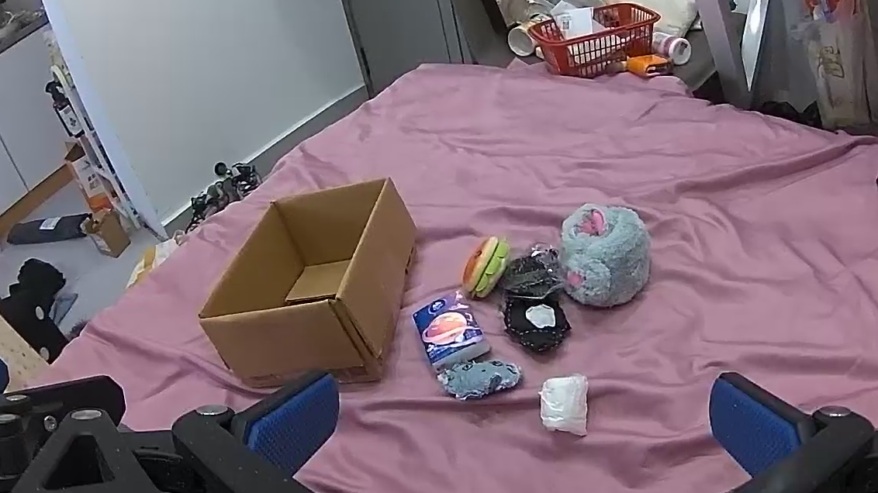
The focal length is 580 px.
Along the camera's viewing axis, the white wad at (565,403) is 40.4 centimetres out.
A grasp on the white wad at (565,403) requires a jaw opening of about 3.5 centimetres.
